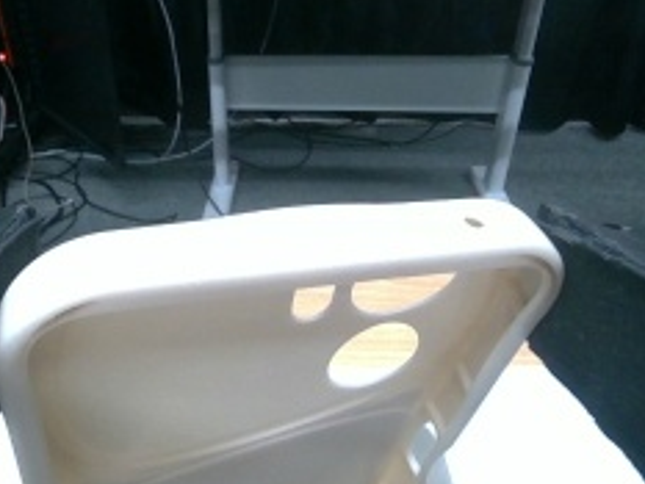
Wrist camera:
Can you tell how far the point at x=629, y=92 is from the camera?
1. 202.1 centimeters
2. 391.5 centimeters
1.
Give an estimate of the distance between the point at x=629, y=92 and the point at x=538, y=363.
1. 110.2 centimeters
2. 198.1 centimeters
2.
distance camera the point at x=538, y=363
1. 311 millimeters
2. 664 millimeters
1.
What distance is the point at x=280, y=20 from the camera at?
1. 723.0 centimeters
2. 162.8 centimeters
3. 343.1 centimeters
2.
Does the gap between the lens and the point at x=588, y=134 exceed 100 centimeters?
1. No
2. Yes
2.
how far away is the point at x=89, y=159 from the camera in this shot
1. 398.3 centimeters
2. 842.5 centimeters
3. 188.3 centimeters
3.
